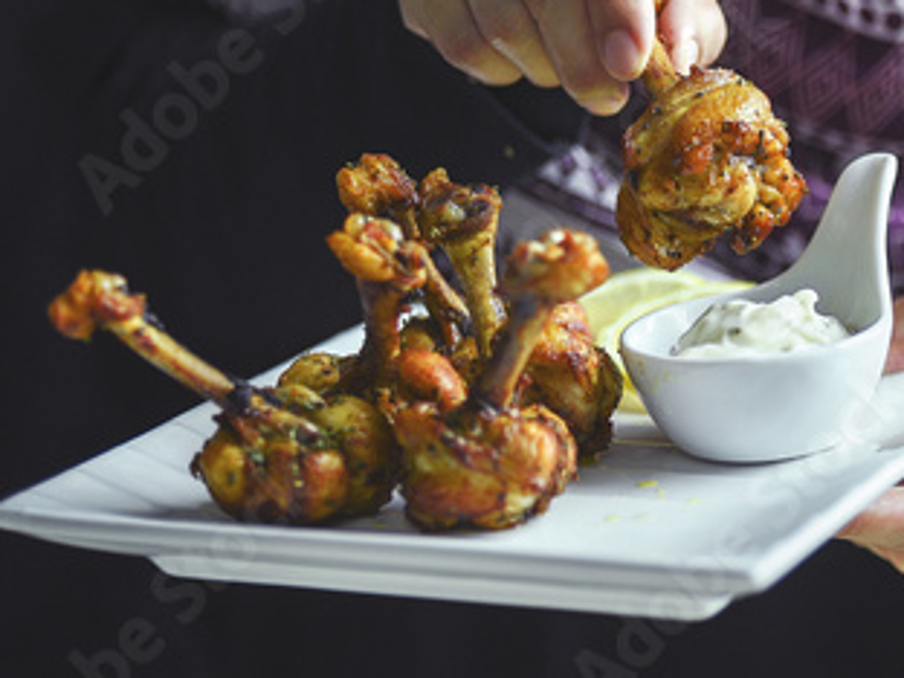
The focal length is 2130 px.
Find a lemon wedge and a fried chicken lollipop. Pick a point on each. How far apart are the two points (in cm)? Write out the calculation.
Lemon wedge: at (641, 302), depth ≈ 78.5 cm
Fried chicken lollipop: at (253, 421), depth ≈ 56.1 cm
Offset in the image plane ≈ 10.3 cm
Depth offset = 78.5 − 56.1 = 22.4 cm
Straight-line distance = √(offset in the image plane² + depth offset²) = √(10.3² + 22.4²) = 24.7 cm
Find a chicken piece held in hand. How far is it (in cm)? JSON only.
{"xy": [702, 166], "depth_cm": 60.6}
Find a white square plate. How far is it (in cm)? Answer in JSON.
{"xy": [557, 554], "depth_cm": 51.2}
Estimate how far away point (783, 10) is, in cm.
86.7
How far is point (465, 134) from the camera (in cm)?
74.8
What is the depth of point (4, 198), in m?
0.979
